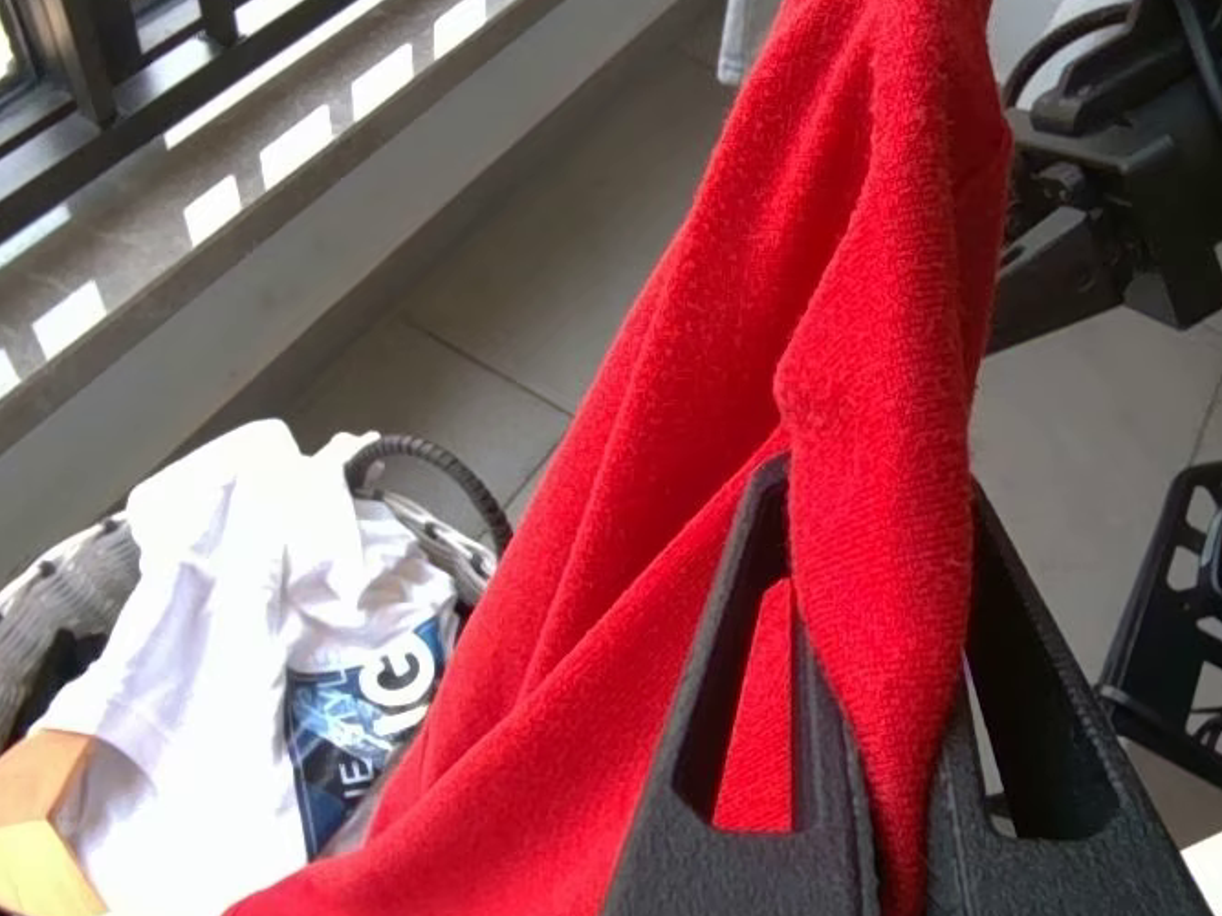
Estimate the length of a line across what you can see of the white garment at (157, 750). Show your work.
Physical size ≈ 15.8 cm
Edge pixels: (55, 701), (309, 824)
Apparent size = √((309 − 55)² + (824 − 701)²) = 282 px
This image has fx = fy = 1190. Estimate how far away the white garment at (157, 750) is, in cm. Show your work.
Distance = focal length × physical size / apparent size = 1190 × 15.8 / 282 = 66.7 cm
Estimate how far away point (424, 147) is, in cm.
115.8
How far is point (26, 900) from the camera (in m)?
0.597
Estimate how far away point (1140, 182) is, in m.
0.293
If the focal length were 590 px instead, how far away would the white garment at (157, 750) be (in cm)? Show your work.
Distance = focal length × physical size / apparent size = 590 × 15.8 / 282 = 33.1 cm
